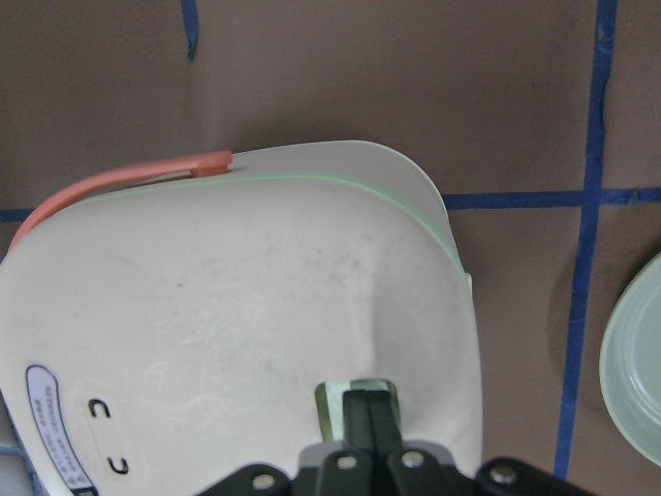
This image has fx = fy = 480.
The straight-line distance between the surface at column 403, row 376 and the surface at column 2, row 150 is 36 centimeters.
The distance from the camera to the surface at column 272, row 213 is 14 centimeters.
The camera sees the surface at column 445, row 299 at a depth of 15 centimeters.
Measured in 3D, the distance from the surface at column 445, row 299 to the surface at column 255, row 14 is 23 centimeters.
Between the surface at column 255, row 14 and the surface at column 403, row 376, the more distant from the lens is the surface at column 255, row 14.
